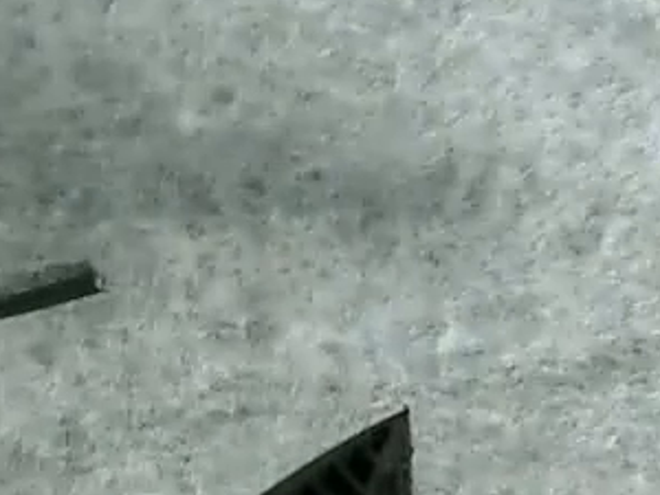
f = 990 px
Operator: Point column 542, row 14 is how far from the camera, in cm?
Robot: Somewhere near 16.6 cm.
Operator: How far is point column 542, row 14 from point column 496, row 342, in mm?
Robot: Around 57 mm, point to point.
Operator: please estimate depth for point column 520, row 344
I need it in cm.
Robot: Maybe 17.4 cm.
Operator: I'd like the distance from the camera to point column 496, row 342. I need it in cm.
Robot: Close to 17.4 cm.
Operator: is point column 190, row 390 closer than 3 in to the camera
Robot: No.
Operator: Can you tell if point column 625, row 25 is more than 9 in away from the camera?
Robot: No.
